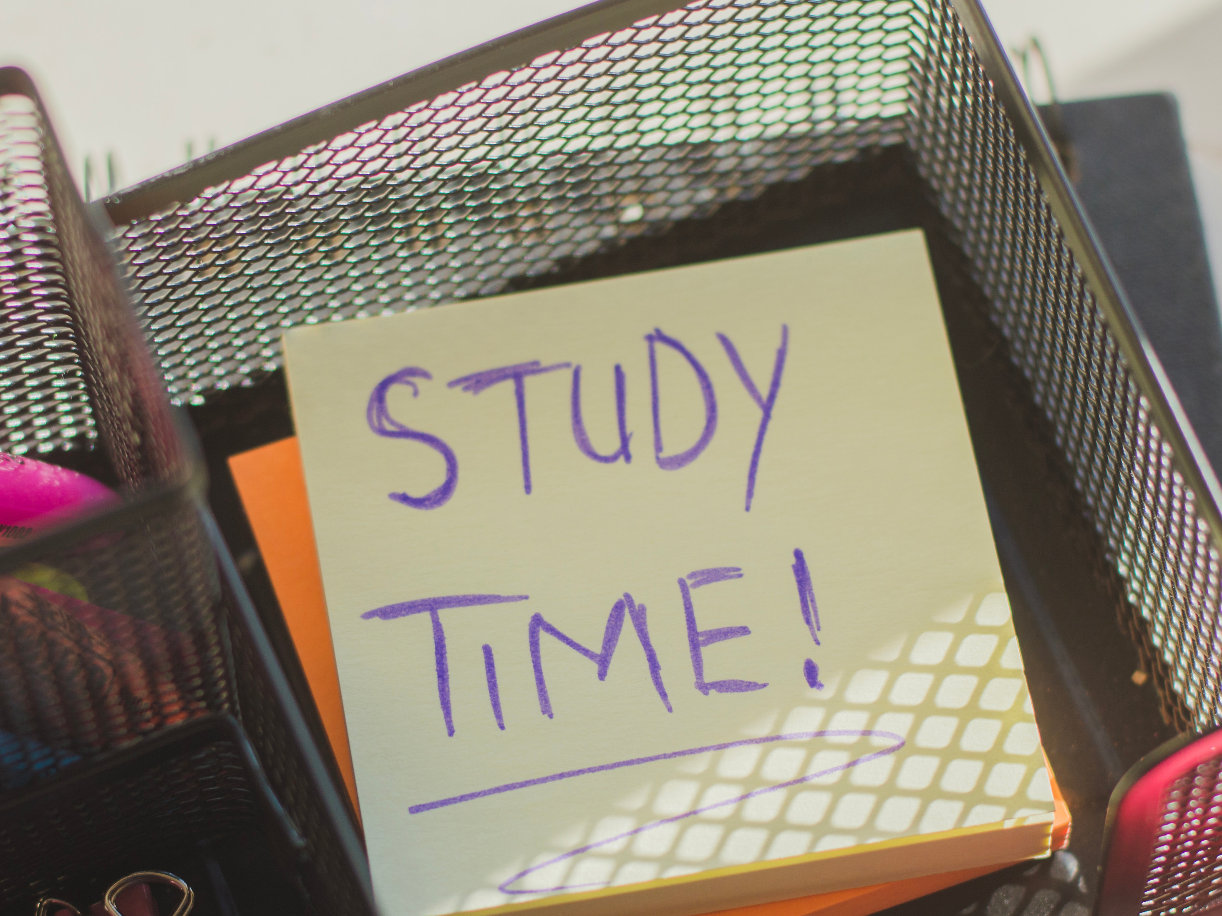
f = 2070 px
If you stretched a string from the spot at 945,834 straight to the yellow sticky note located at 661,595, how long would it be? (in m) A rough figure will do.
Approx. 0.04 meters.
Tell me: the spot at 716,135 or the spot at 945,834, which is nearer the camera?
The spot at 945,834.
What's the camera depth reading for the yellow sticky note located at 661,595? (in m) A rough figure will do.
Approx. 0.24 meters.
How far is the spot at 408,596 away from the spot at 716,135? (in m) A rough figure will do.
Approx. 0.08 meters.
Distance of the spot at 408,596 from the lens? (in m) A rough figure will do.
Approx. 0.24 meters.
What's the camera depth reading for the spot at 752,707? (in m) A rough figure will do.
Approx. 0.24 meters.
